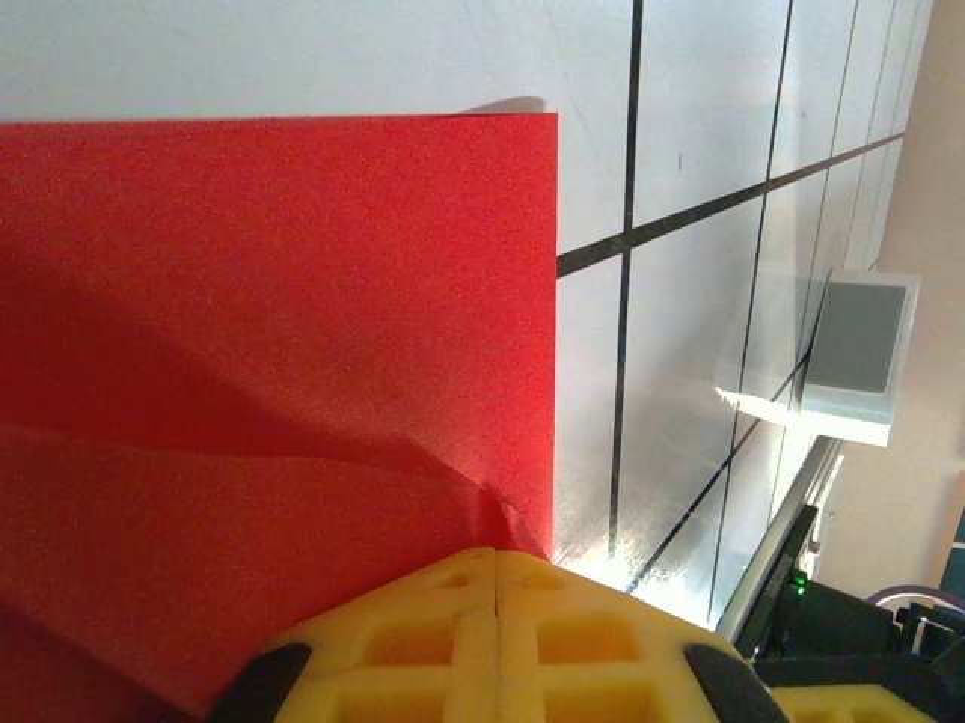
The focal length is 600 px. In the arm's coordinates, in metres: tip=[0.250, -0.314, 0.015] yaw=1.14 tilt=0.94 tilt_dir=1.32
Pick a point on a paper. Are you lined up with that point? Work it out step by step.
Paper: at (273, 333)
Where the gripper would land if it went straight down: (462, 569)
Error right in the image ≈ -0.028 m
Error up in the image ≈ 0.045 m
Image right, in the arm's axes = (cos(yaw), sin(yaw)) = (cos(1.14), sin(1.14)) = (0.418, 0.909)
Image up, in the arm's axes = (-sin(yaw), cos(yaw)) = (-0.909, 0.418)
Move = error right × image right + error up × image up = -0.028 × (0.418, 0.909) + 0.045 × (-0.909, 0.418) = (-0.053, -0.007) m
Target = tip + move = (0.250, -0.314) + (-0.053, -0.007) = (0.197, -0.321) m
Distance to move = √((-0.053)² + (-0.007)²) = 0.053 m
Lined up (within 0.02 m)? 0.053 ≥ 0.02, so no
